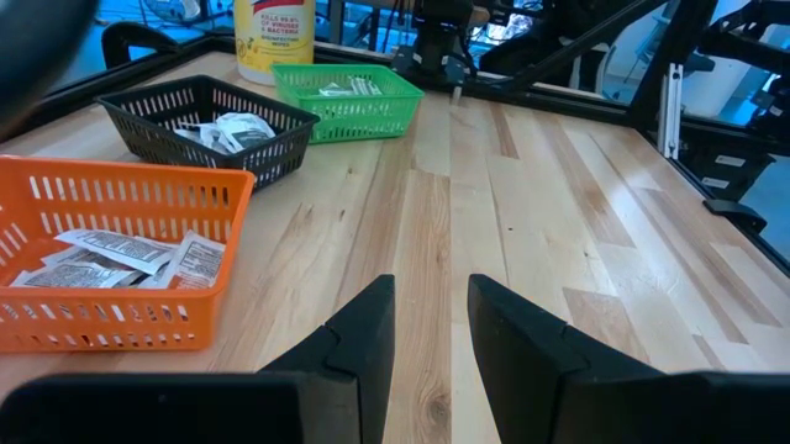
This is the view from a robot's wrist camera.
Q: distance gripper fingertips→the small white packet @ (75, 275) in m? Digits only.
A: 0.225
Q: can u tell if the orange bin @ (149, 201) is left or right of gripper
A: left
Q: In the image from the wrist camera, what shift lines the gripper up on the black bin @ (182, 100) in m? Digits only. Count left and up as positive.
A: [0.230, 0.038]
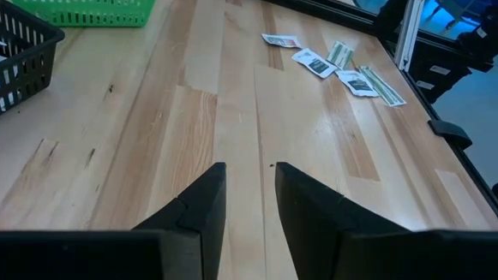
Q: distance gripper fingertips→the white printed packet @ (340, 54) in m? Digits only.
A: 0.412
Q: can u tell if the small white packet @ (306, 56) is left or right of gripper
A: right
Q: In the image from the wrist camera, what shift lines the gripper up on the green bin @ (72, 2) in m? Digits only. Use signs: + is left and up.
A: [0.169, 0.081]
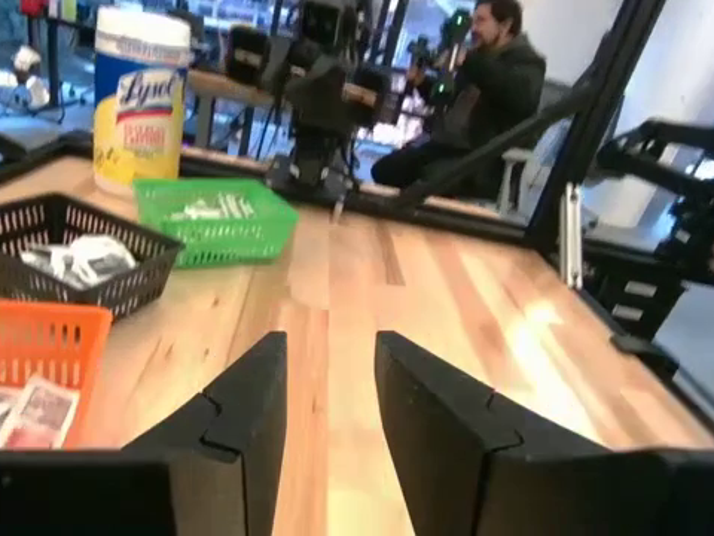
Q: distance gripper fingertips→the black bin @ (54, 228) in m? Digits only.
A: 0.422
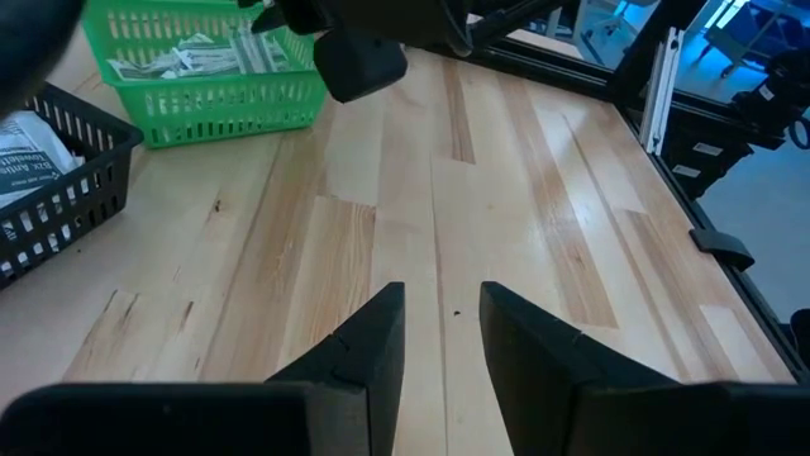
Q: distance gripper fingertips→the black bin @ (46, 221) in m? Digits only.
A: 0.197
